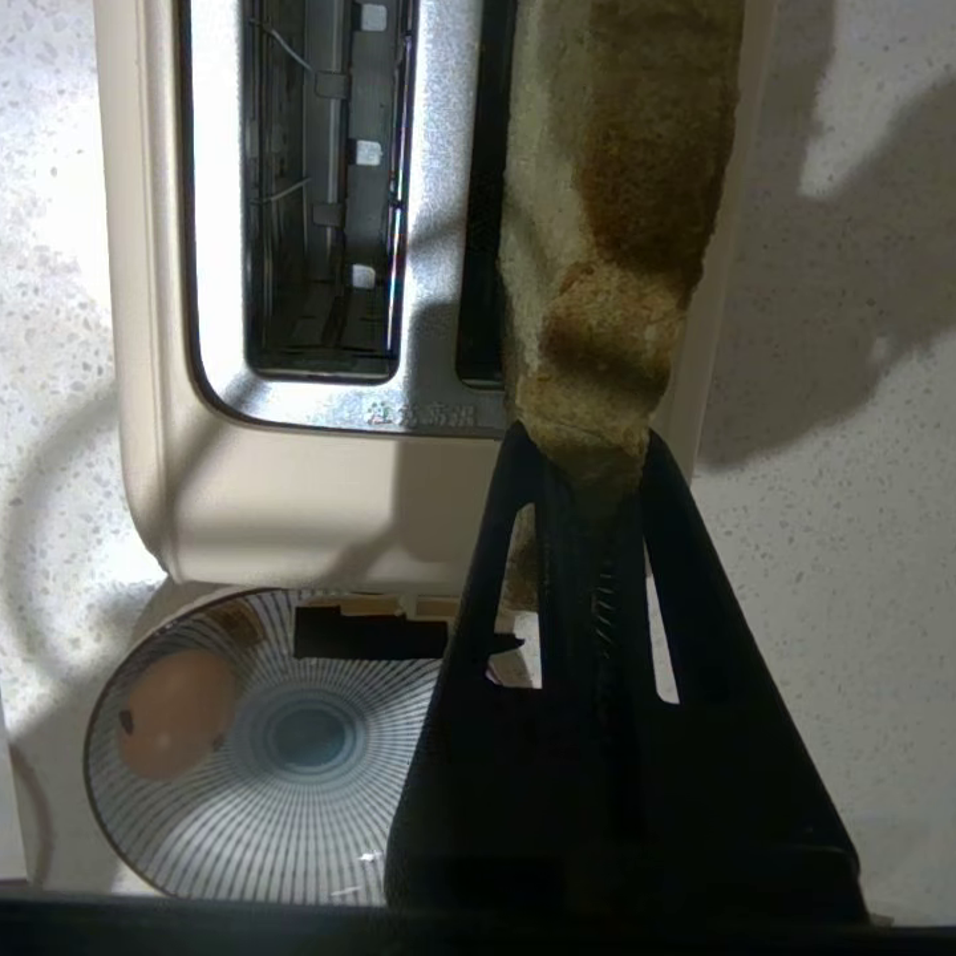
Q: Ignore everything else; how wide is the spotted egg @ (175, 711)?
A) 1.6 cm B) 2.6 cm C) 1.0 cm D) 4.1 cm
A: D
Q: Depth estimate for the spotted egg @ (175, 711), please.
A) 23.8 cm B) 33.7 cm
A: B
Q: Measure how far the spotted egg @ (175, 711) and the striped bowl @ (270, 823) are from each other.
A) 7.9 cm B) 14.8 cm
A: A
Q: Need depth of the striped bowl @ (270, 823) from the camera.
A) 22.9 cm B) 37.8 cm
A: B
